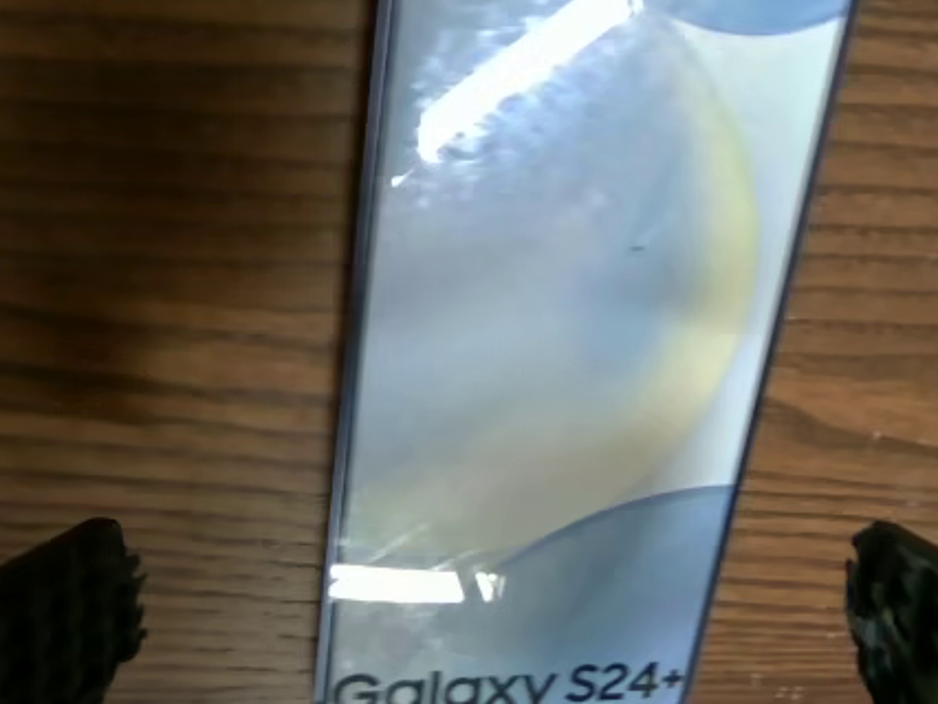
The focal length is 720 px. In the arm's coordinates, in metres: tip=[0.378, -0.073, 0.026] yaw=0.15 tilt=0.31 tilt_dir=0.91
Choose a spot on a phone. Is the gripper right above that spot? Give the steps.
Phone: at (613, 42)
Spot straight below the gripper: (432, 471)
Gap right in the image ≈ 0.028 m
Gap up in the image ≈ 0.070 m
Image right, in the arm's axes = (cos(yaw), sin(yaw)) = (cos(0.15), sin(0.15)) = (0.989, 0.149)
Image up, in the arm's axes = (-sin(yaw), cos(yaw)) = (-0.149, 0.989)
Move = gap right × image right + gap up × image up = 0.028 × (0.989, 0.149) + 0.070 × (-0.149, 0.989) = (0.017, 0.073) m
Goal = tip + move = (0.378, -0.073) + (0.017, 0.073) = (0.395, 0.000) m
Distance to move = √(0.017² + 0.073²) = 0.075 m
Lined up (within 0.02 m)? 0.075 ≥ 0.02, so no
